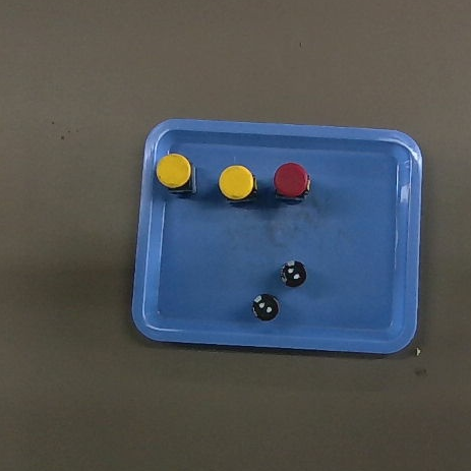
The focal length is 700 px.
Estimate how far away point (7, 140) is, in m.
0.863
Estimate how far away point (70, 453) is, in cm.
82.2
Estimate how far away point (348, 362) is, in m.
0.836
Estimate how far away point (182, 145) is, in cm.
85.4
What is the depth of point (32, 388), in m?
0.836
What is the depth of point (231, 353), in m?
0.836
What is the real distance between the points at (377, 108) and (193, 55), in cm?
24.1
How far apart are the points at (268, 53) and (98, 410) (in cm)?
48.4
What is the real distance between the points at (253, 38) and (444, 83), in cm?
24.7
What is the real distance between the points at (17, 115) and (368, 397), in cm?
55.5
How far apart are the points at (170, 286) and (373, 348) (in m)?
0.254
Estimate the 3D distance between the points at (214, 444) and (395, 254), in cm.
31.0
